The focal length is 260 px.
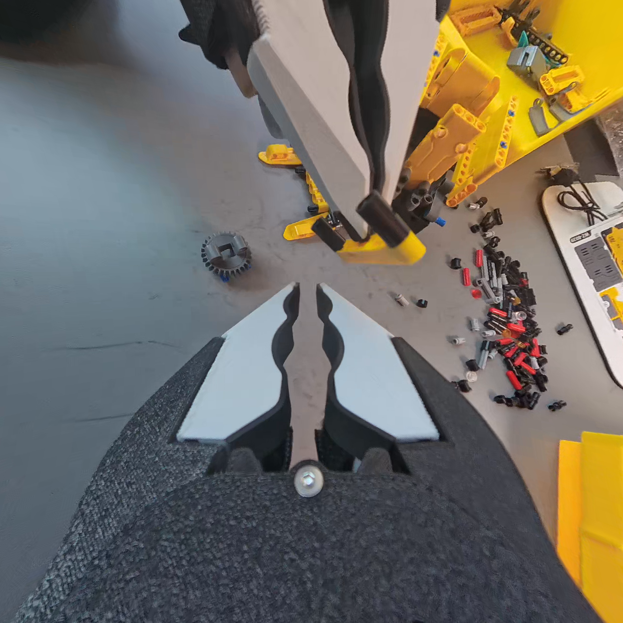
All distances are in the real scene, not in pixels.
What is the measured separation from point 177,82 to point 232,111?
4.0 cm

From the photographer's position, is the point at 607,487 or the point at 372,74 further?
the point at 607,487

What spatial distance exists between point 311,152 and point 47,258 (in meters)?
0.157

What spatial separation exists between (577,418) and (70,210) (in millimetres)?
413

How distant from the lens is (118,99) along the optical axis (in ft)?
0.563

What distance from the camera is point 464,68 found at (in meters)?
0.179

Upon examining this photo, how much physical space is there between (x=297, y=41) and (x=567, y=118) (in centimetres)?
43.9

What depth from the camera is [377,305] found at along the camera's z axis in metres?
0.197

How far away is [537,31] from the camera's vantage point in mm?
324

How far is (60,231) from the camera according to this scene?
0.481 ft

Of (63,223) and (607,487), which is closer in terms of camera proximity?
(63,223)

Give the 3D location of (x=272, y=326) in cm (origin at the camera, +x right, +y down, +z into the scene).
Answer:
(-1.5, 0.6, 10.0)

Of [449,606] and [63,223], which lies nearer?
[449,606]

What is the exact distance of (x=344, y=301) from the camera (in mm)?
116

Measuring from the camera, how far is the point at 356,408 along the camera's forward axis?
7.0 cm

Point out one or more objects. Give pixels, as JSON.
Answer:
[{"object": "grey gear", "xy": [226, 251]}]

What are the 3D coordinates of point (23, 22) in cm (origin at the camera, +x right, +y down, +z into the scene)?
(-17.0, -17.0, 15.4)

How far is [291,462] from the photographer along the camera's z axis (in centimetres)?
15.7
